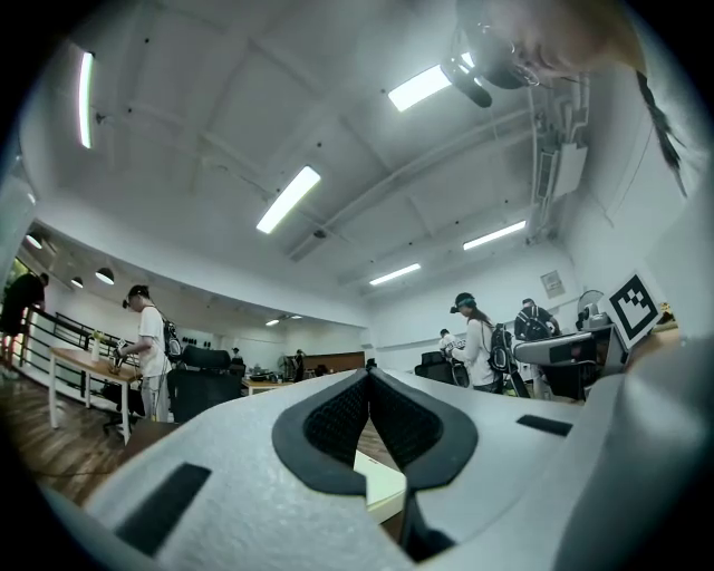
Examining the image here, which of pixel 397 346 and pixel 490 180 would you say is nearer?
pixel 490 180

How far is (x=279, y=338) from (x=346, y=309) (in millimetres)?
2436

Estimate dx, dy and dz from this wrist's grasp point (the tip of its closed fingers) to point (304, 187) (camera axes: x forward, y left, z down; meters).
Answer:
(1.510, 0.637, -1.109)

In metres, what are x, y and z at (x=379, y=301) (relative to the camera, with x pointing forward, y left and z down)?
(5.185, -0.544, 0.507)

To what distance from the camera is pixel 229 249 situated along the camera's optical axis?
2.65 meters

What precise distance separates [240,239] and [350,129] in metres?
2.77

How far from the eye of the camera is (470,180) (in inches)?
86.81

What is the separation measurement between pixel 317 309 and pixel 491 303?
4118mm

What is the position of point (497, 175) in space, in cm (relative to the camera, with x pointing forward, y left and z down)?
(204.0, -221.6, -181.3)

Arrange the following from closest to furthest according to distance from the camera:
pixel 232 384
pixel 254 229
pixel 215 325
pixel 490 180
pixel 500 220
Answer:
pixel 232 384
pixel 490 180
pixel 500 220
pixel 254 229
pixel 215 325

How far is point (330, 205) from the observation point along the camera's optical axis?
2.81 m

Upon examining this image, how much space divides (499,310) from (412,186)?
3.29m

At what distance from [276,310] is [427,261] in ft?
11.93

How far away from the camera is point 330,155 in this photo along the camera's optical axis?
2.03m

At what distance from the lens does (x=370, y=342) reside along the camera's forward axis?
15.993 ft

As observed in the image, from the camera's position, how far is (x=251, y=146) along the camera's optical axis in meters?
1.73

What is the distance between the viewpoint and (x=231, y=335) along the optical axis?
3984mm

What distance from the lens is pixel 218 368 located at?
92.4cm

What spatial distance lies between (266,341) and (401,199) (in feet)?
17.00

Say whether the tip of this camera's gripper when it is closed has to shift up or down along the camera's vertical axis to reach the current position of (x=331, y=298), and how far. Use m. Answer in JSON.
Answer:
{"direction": "down", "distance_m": 0.289}

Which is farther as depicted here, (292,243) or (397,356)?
(397,356)

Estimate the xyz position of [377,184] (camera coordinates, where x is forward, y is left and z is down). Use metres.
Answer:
(2.273, -0.226, -1.495)

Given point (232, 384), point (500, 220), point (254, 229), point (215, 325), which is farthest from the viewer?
point (215, 325)

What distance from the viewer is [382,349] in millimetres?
4771

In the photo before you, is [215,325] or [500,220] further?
[215,325]

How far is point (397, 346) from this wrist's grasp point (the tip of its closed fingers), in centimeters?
482.1

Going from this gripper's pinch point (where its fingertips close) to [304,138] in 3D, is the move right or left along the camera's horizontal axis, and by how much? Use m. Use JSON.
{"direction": "left", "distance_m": 0.794}
